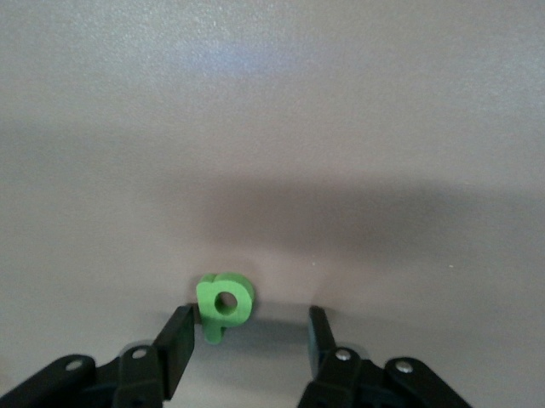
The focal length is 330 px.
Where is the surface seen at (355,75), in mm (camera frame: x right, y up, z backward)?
(32, 51, -129)

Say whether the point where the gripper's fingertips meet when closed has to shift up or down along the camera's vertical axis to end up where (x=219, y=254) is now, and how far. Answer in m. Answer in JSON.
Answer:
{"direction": "up", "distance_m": 0.037}

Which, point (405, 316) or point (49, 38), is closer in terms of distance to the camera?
point (49, 38)

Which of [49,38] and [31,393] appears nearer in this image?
[31,393]

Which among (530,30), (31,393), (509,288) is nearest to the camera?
(31,393)

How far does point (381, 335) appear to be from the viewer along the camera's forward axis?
0.156 metres

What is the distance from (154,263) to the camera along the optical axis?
0.501 ft

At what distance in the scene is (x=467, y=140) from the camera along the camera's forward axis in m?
0.133

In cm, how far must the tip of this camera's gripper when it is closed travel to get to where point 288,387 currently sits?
3.7

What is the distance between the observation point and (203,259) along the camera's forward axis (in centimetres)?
15.1

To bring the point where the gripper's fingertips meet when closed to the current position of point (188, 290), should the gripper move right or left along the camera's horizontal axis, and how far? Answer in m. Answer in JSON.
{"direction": "left", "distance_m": 0.030}

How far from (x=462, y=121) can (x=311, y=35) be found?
0.069 meters

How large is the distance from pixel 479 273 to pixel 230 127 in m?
0.127

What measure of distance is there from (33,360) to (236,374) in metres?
0.106

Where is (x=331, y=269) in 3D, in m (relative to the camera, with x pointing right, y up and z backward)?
(0.026, -0.029, -0.149)

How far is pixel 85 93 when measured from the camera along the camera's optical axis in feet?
0.445

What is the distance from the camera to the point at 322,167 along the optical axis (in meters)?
0.138

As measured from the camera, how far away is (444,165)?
0.136 m

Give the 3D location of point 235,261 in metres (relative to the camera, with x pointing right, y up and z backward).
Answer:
(-0.018, -0.026, -0.150)

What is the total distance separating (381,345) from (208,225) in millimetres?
100

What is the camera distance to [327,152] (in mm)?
137

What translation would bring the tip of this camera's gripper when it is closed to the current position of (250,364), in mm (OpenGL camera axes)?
(-1, -20, 0)

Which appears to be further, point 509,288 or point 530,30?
point 509,288

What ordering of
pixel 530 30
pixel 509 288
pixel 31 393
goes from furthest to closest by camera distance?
pixel 509 288
pixel 530 30
pixel 31 393

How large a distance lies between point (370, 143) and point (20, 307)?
7.27 inches

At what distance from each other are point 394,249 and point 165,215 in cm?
10.3

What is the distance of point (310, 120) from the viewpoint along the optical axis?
13.4 cm
